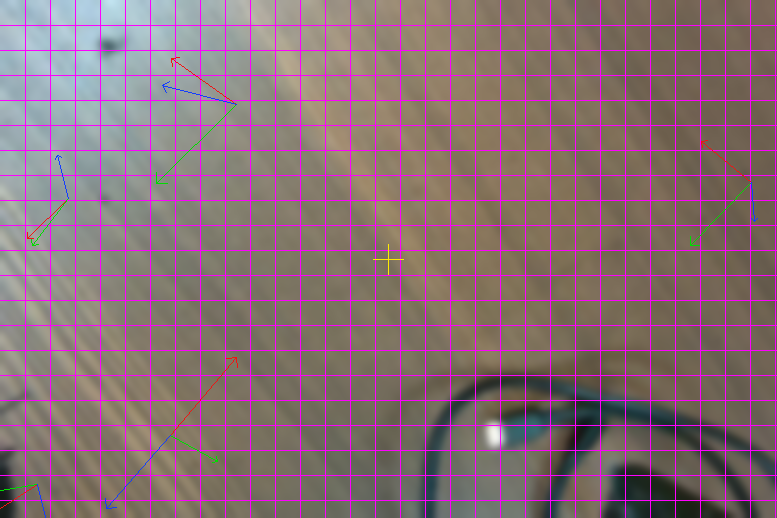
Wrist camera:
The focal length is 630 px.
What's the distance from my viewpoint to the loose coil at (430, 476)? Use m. 0.299
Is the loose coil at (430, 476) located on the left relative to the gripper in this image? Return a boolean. false
